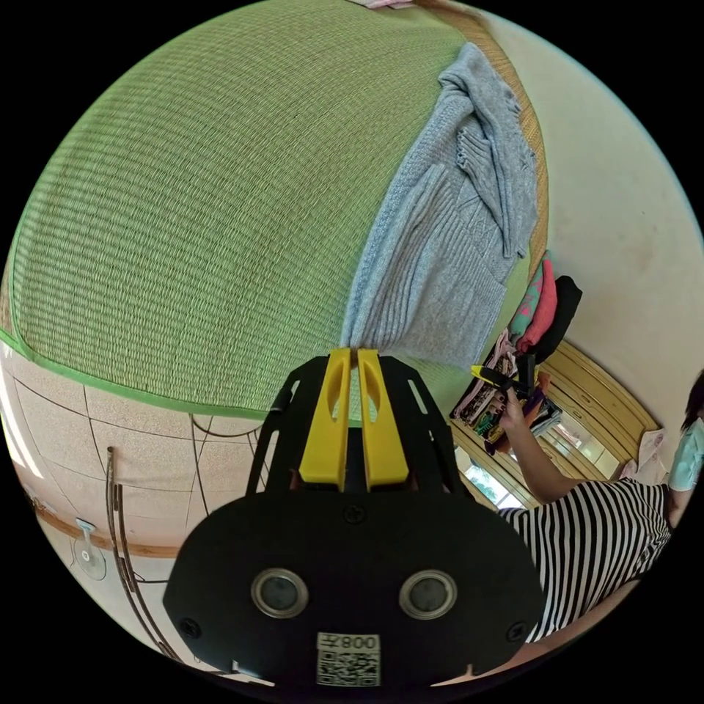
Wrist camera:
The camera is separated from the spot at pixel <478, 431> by 0.592m.
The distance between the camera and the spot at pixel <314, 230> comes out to 0.125m.
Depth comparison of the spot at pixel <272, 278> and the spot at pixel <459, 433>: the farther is the spot at pixel <459, 433>.
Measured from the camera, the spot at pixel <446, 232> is 0.187m away.
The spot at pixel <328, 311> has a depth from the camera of 0.168m.
